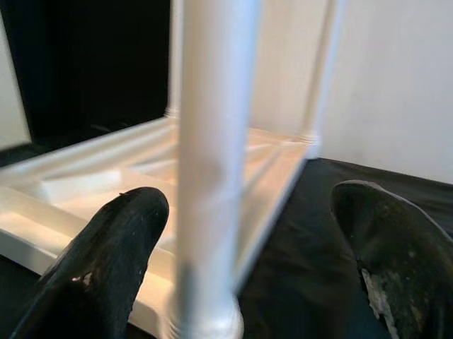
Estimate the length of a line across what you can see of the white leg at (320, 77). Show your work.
Physical size ≈ 3.2 cm
Opposite edges: (313, 76), (331, 80)
Size in pixels = sqrt((331 - 313)^2 + (80 - 76)^2) = 18 px
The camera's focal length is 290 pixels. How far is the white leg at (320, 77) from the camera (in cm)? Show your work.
Depth = focal length * physical size / size in pixels = 290 * 3.2 / 18 = 51.6 cm
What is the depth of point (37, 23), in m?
0.818
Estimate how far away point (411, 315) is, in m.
0.064
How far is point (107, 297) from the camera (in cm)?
6.2
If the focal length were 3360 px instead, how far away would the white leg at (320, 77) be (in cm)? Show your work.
Depth = focal length * physical size / size in pixels = 3360 * 3.2 / 18 = 597.3 cm
